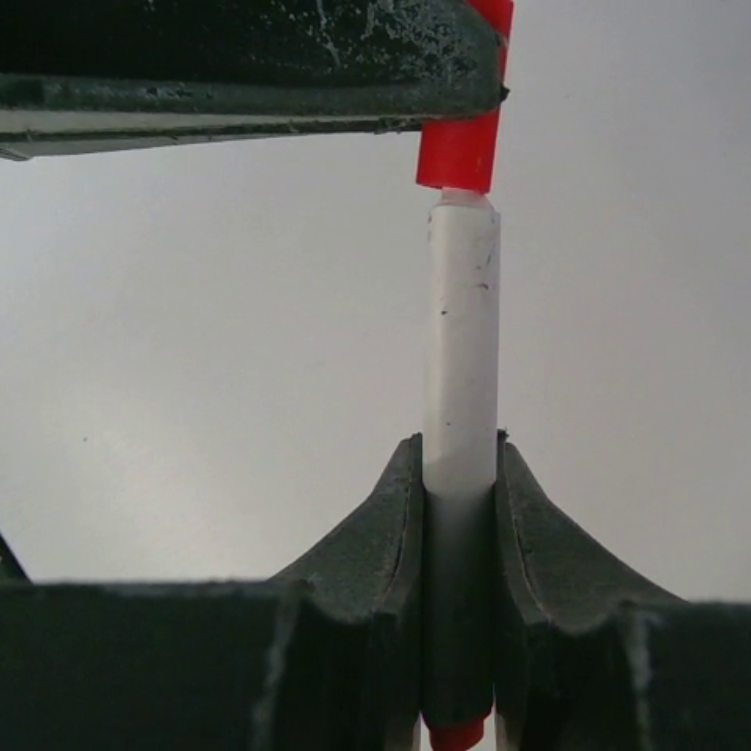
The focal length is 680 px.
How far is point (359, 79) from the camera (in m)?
0.09
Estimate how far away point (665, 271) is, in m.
0.39
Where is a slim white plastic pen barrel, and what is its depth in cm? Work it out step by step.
Location: (460, 445)
Edges: (422, 456), (496, 457)
Span in pixels = √((496 - 422)² + (457 - 456)²) = 74 px
Actual span ≈ 1.2 cm
Depth = focal length · actual span / span in pixels = 680 · 1.2 / 74 = 11.0 cm
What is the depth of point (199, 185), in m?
0.39
